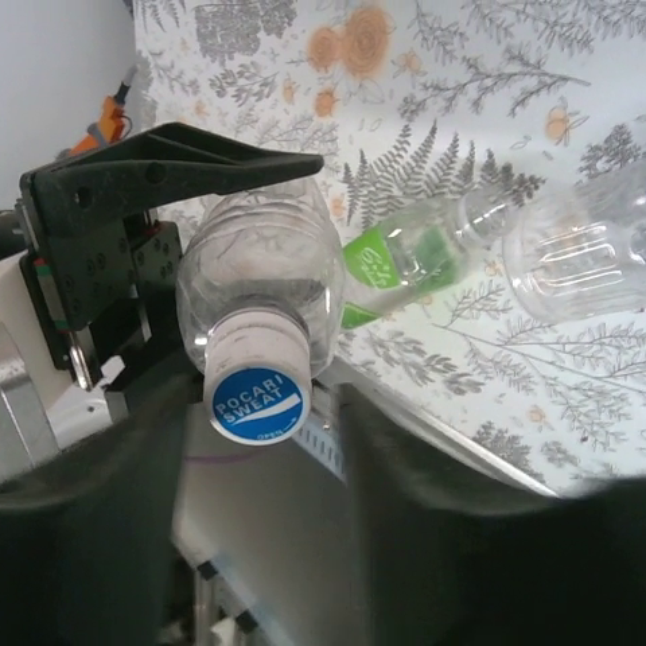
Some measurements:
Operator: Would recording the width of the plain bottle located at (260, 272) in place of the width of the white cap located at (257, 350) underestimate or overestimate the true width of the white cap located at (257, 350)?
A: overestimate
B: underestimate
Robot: A
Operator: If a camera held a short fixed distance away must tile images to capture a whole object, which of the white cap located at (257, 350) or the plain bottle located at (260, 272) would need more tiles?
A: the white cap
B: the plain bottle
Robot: B
